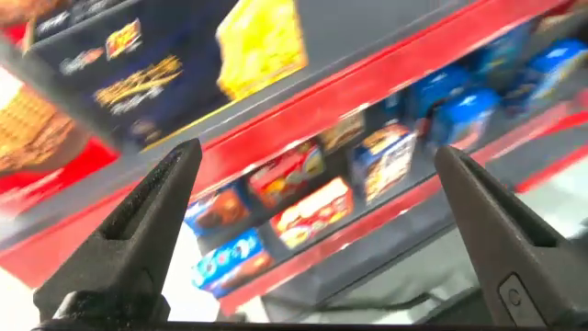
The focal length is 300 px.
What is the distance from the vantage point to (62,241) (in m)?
0.220

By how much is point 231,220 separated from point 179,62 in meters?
0.429

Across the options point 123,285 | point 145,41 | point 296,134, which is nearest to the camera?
point 123,285

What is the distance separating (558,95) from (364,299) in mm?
681

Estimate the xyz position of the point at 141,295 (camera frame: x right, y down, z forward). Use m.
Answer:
(-0.040, 0.034, 0.078)

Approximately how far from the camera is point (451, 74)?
52.2 cm

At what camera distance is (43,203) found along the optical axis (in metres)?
0.223

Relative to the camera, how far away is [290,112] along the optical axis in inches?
9.15

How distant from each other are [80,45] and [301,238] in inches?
16.61

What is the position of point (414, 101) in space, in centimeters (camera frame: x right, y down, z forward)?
(20.2, -11.0, 50.9)

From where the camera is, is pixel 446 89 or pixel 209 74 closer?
pixel 209 74

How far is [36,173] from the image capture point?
0.676 ft

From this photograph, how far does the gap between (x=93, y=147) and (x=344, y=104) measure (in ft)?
0.627

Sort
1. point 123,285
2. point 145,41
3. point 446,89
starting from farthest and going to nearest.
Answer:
point 446,89, point 145,41, point 123,285

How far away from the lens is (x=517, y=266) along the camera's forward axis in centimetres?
7.8

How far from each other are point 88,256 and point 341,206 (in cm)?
46.5

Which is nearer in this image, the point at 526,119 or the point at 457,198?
the point at 457,198

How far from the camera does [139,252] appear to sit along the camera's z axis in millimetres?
77

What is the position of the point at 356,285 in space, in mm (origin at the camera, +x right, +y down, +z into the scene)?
(183, 350, 890)

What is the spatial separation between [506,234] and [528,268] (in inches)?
0.41

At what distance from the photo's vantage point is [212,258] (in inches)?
18.92

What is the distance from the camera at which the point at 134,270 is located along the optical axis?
7.4 cm

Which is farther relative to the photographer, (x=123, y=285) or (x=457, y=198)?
(x=457, y=198)
